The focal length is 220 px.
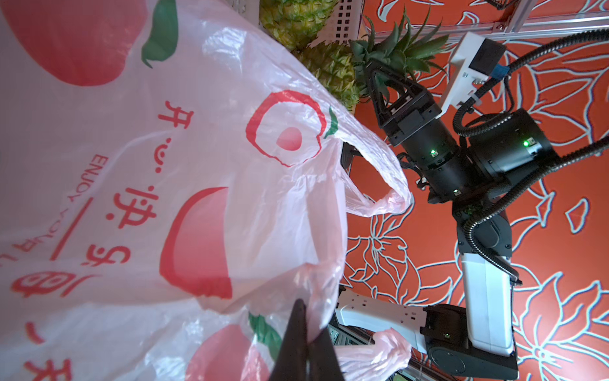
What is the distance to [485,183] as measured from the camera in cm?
26.8

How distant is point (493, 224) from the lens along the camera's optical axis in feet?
0.895

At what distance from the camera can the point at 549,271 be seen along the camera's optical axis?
0.574 meters

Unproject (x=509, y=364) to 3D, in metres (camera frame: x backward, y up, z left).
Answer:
(-0.316, -0.232, -0.291)

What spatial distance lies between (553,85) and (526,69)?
0.239ft

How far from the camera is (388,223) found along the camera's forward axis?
0.789 meters

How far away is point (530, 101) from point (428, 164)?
0.572 meters

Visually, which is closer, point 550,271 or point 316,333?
point 316,333

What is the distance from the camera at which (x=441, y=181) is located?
285mm

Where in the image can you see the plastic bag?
(124, 199)

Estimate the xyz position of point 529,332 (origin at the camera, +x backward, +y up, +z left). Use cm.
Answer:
(-59.9, -36.0, -61.0)

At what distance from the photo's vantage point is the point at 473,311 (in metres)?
0.320

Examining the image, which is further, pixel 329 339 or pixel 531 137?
pixel 531 137

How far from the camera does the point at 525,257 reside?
0.598 m

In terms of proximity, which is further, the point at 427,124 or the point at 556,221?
the point at 556,221

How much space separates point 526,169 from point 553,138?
0.529 metres

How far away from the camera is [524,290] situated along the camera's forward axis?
0.601 m

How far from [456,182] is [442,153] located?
0.040m
